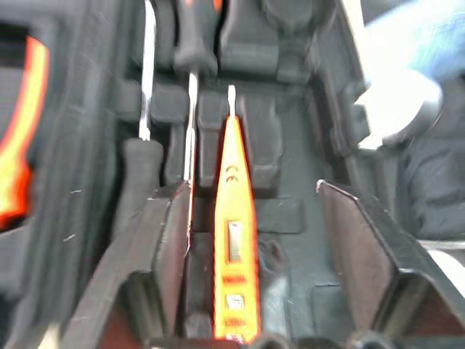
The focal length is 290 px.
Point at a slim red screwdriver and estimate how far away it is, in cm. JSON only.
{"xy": [232, 240], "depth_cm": 12.2}
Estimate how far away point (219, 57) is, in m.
0.160
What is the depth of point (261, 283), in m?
0.119
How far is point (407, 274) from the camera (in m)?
0.061
